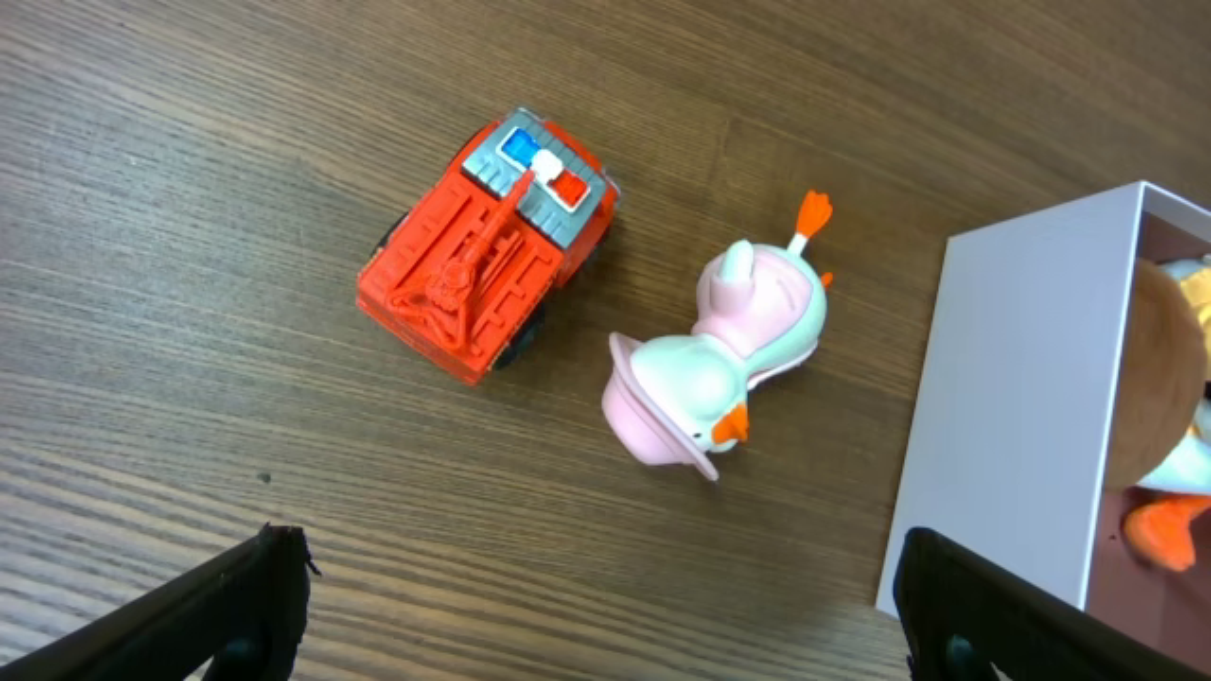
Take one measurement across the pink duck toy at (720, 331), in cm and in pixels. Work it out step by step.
Actual size ≈ 12.7 cm
Endpoints: (630, 451), (824, 195)
Size in pixels = √((824 - 630)² + (451 - 195)²) = 321 px
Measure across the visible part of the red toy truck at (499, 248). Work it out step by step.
Actual size ≈ 4.7 cm
Endpoints: (425, 193), (552, 288)
Size in pixels = √((552 - 425)² + (288 - 193)²) = 159 px
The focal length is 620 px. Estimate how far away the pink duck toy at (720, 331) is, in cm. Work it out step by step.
Depth = focal length × actual size / size in pixels = 620 × 12.7 / 321 = 24.5 cm
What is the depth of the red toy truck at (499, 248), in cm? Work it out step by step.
Depth = focal length × actual size / size in pixels = 620 × 4.7 / 159 = 18.3 cm
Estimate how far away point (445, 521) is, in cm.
23.8
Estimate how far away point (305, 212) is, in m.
0.23
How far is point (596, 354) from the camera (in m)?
0.26
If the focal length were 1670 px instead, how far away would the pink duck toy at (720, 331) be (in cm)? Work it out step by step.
Depth = focal length × actual size / size in pixels = 1670 × 12.7 / 321 = 66.1 cm
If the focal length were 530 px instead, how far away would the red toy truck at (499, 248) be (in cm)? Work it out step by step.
Depth = focal length × actual size / size in pixels = 530 × 4.7 / 159 = 15.7 cm
